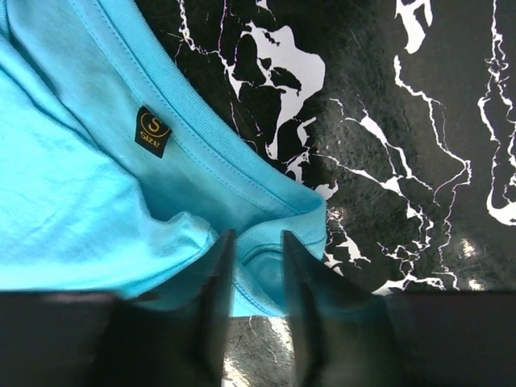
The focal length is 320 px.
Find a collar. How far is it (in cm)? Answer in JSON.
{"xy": [271, 233], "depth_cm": 15.4}
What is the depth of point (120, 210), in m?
0.15
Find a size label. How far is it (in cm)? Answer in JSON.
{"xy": [151, 131], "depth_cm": 13.6}
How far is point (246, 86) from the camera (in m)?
0.14
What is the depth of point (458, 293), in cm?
3.5
